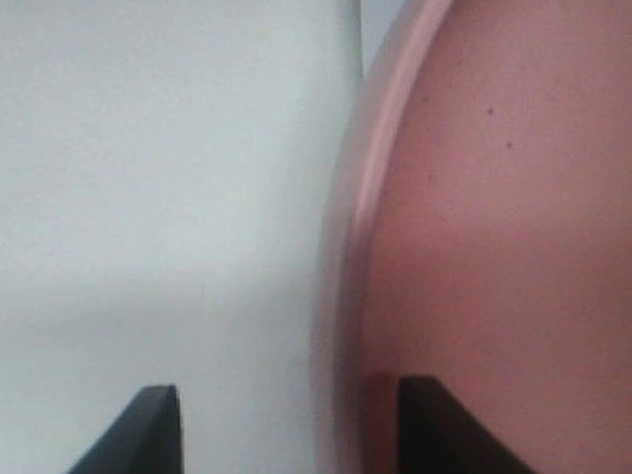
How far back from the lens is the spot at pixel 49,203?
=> 17.8 cm
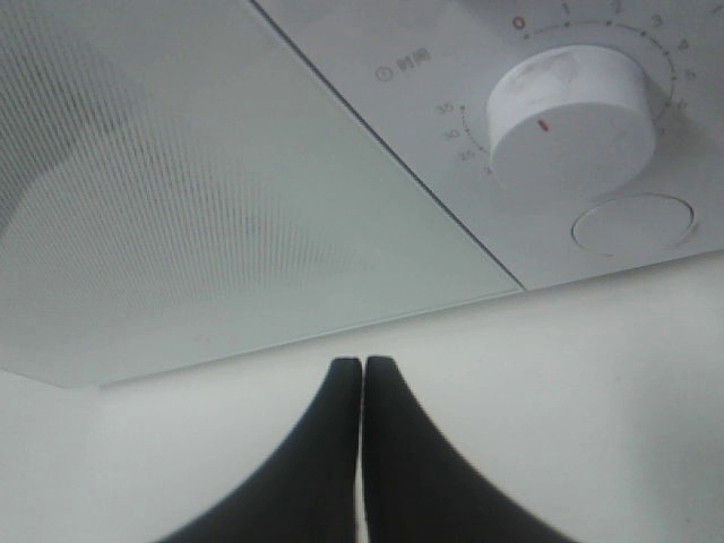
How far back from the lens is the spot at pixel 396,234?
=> 19.0 cm
